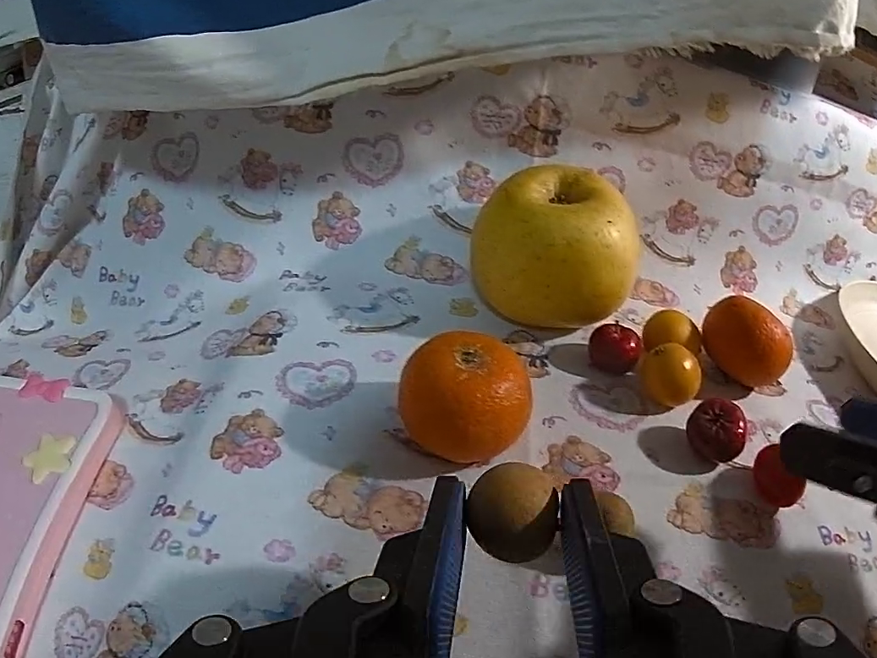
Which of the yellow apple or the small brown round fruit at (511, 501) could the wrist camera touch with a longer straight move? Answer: The yellow apple
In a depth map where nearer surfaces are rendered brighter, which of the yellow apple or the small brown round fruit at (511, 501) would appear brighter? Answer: The small brown round fruit
